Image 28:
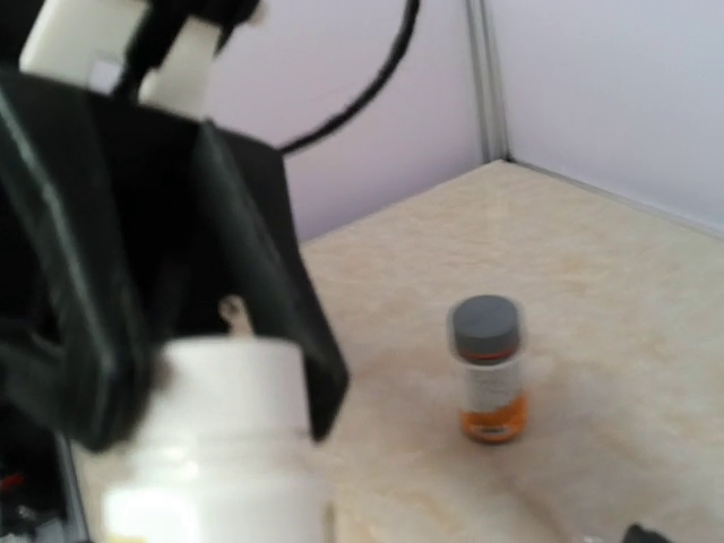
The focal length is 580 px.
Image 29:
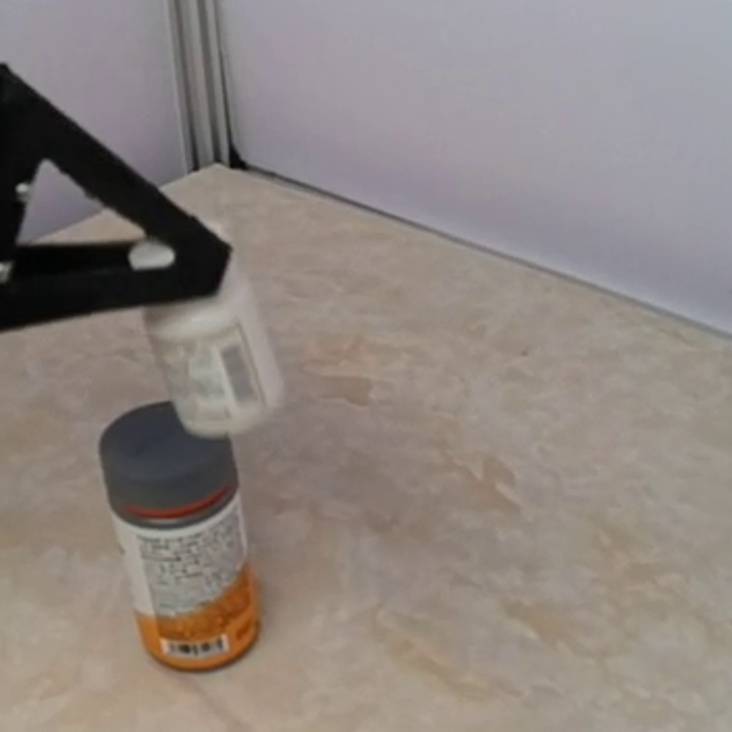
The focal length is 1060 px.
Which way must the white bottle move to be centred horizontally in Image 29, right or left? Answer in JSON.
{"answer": "right"}
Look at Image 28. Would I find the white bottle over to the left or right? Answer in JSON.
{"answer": "left"}
